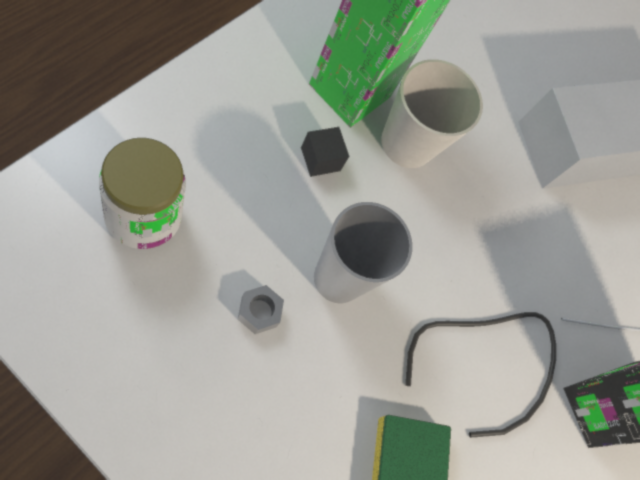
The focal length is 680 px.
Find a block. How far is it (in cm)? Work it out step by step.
Pixel: (324, 151)
Edge pixels: (320, 129), (329, 172)
Span in pixels = sqrt((329 - 320)^2 + (172 - 129)^2) = 44 px
True span ≈ 4.6 cm
Distance from the camera = focal length * true span / span in pixels = 680 * 4.6 / 44 = 71.1 cm
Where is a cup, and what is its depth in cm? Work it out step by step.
Pixel: (363, 250)
Edge pixels: (339, 214), (377, 286)
Span in pixels = sqrt((377 - 339)^2 + (286 - 214)^2) = 81 px
True span ≈ 7.2 cm
Distance from the camera = focal length * true span / span in pixels = 680 * 7.2 / 81 = 60.4 cm
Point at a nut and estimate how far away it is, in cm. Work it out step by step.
Pixel: (270, 300)
Edge pixels: (243, 295), (278, 324)
Span in pixels = sqrt((278 - 243)^2 + (324 - 295)^2) = 45 px
True span ≈ 4.3 cm
Distance from the camera = focal length * true span / span in pixels = 680 * 4.3 / 45 = 65.0 cm
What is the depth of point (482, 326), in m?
0.707
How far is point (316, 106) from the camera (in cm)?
75.1
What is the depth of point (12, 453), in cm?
125.5
